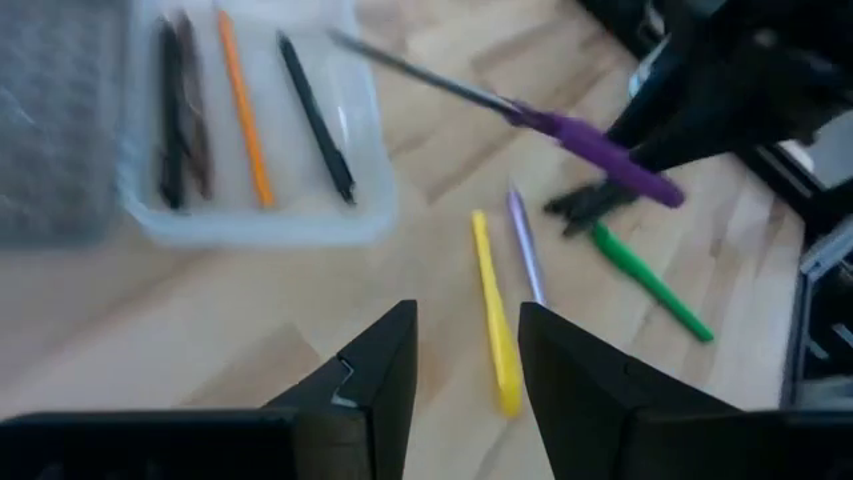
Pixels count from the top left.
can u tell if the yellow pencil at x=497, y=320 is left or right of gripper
right
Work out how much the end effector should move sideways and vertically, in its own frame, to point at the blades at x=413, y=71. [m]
left: 0.025 and up: 0.069
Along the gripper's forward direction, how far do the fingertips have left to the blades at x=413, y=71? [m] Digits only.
0.295
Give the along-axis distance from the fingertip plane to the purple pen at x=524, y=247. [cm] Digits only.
20.6
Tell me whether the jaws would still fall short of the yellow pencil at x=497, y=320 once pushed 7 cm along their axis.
Yes
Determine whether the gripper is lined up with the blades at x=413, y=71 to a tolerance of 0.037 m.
No
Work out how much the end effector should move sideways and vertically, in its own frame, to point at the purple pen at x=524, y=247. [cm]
right: 5.9 and down: 5.6
